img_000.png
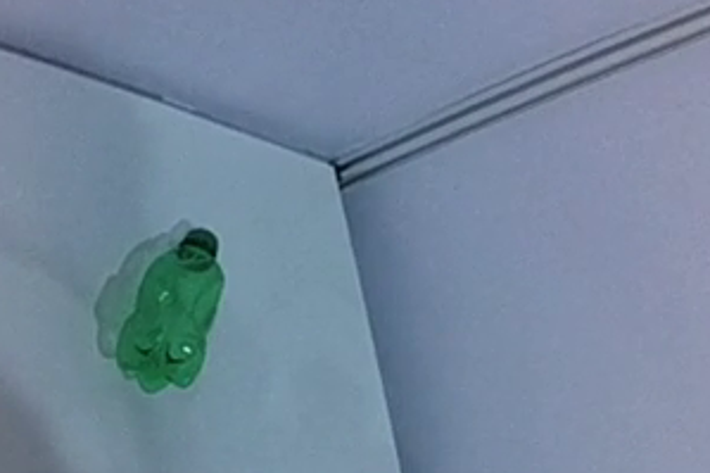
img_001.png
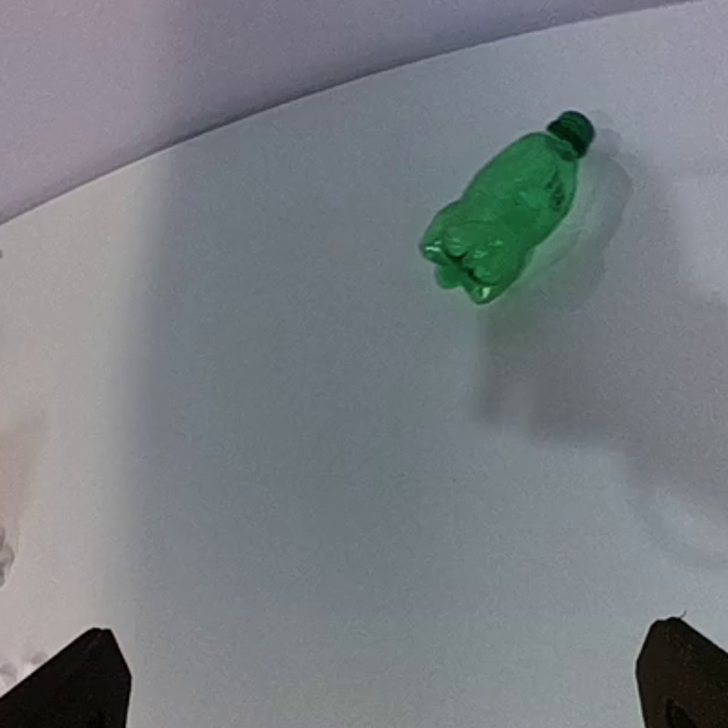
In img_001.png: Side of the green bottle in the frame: right.
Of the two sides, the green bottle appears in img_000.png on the left.
